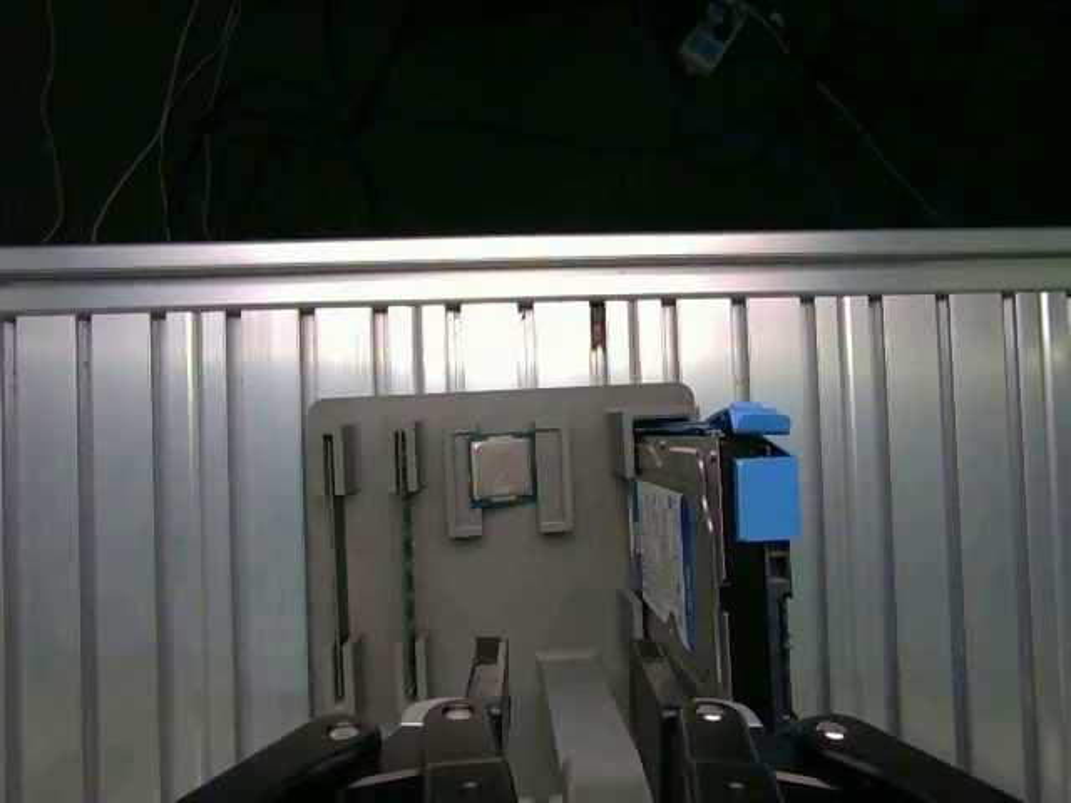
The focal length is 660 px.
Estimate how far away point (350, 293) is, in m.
0.362
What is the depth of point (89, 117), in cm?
116.4
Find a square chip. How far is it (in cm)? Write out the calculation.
Position in the image: (499, 469)
Edges: (501, 435), (501, 501)
Size in the image = 501 - 435 = 66 px
Physical size ≈ 3.4 cm
Depth = focal length * physical size / size in the image = 660 * 3.4 / 66 = 34.0 cm
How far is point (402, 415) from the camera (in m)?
0.353
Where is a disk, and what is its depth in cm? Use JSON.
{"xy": [665, 544], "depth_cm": 27.7}
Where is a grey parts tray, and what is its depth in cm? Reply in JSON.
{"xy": [384, 586], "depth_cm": 35.0}
